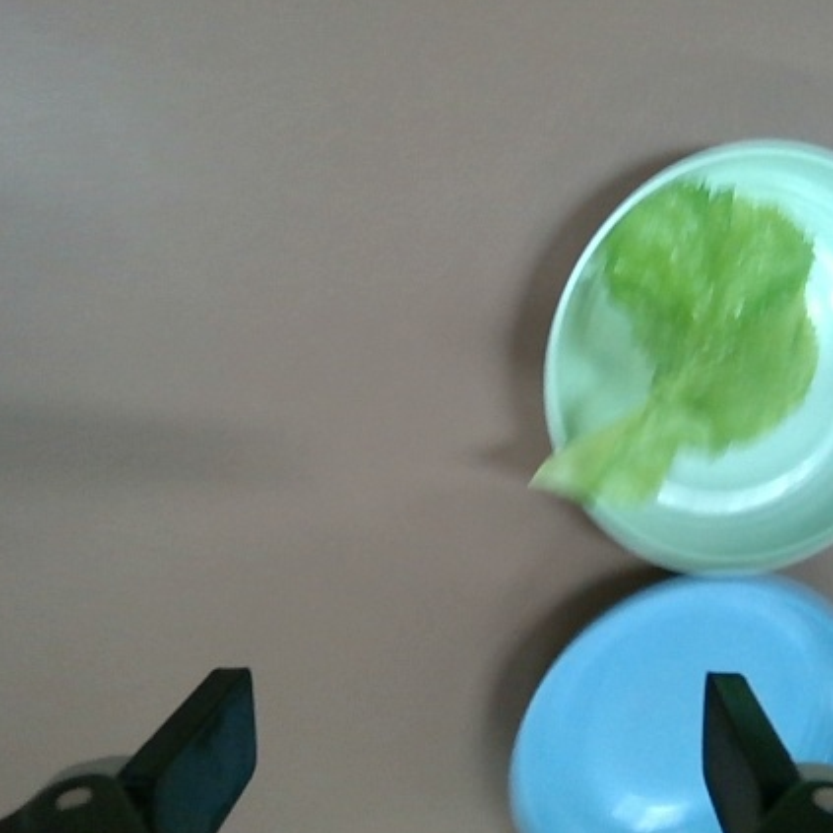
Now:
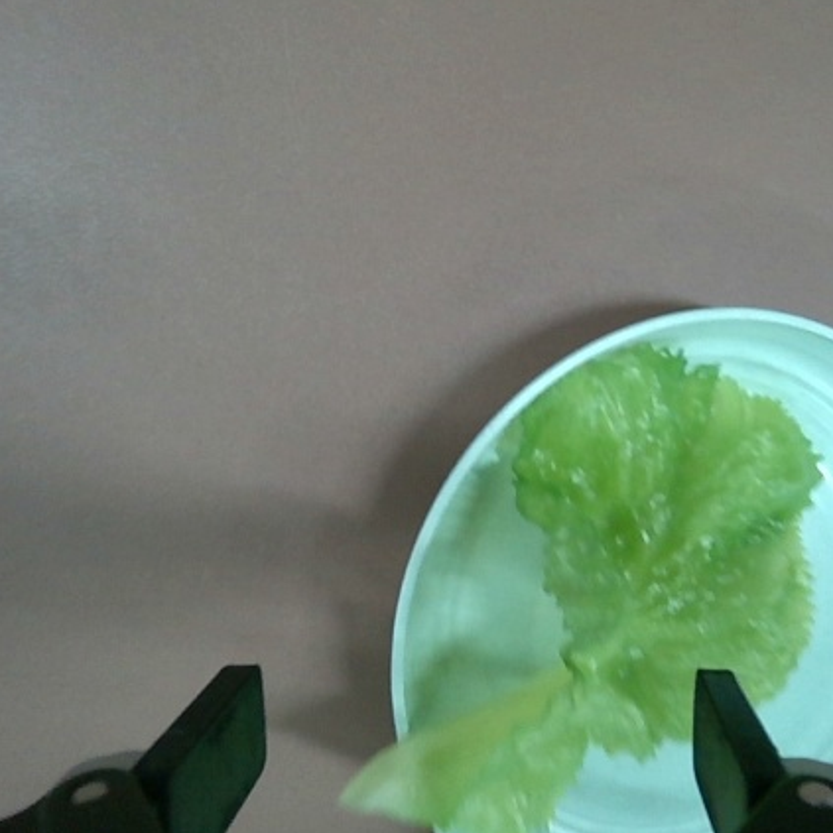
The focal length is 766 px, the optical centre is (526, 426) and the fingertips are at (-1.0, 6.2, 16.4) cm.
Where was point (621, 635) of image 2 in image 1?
[687, 376]
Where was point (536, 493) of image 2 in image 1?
[621, 291]
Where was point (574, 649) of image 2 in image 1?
[658, 389]
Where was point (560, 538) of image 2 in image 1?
[640, 319]
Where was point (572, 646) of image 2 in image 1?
[657, 387]
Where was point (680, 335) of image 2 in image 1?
[703, 172]
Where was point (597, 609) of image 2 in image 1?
[669, 359]
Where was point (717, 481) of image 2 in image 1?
[738, 269]
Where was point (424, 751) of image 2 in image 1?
[574, 452]
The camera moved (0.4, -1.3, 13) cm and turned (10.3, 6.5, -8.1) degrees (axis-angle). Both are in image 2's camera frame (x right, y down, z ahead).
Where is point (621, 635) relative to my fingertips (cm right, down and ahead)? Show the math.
In image 1: (687, 376)
Lens distortion: small
Corrected for the turn = (687, 376) rotated by (-10.3, -6.5, 8.1) degrees = (594, 530)
Shift in y = 530 - 635 = -105 px
Pixels from centre = 530 - 426 = 104 px
Depth = (focal length · move down - pixels from centre · move ahead) / shift = (766 · (-1.3) - 104 · 13) / (-105) = (-995.8 - 1352) / (-105) = -2347.8 / (-105) = 22.4 cm
Right of the camera = (x - centre x) · depth / focal length = (621 - 526) · 22.4 / 766 = 2.8 cm
Down from the camera = (y - centre y) · depth / focal length = (635 - 426) · 22.4 / 766 = 6.1 cm
Offset = (right, down, depth) - fingertips = (2.8, 6.1, 22.4) - (-1.0, 6.2, 16.4) = (3.8, -0.1, 6.0) cm
Would the fingertips close on that exact spot? no
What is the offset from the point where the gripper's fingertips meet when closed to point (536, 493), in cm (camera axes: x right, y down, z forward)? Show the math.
In image 1: (621, 291)
Lens distortion: small
Corrected for the turn = (621, 291) rotated by (-10.3, -6.5, 8.1) degrees = (541, 439)
Shift in y = 439 - 493 = -54 px
Pixels from centre = 439 - 426 = 13 px
Depth = (focal length · move down - pixels from centre · move ahead) / shift = (766 · (-1.3) - 13 · 13) / (-54) = (-995.8 - 169) / (-54) = -1164.8 / (-54) = 21.6 cm
Right of the camera = (x - centre x) · depth / focal length = (536 - 526) · 21.6 / 766 = 0.3 cm
Down from the camera = (y - centre y) · depth / focal length = (493 - 426) · 21.6 / 766 = 1.9 cm
Offset = (right, down, depth) - fingertips = (0.3, 1.9, 21.6) - (-1.0, 6.2, 16.4) = (1.3, -4.3, 5.2) cm
Would the fingertips close on that exact spot? no
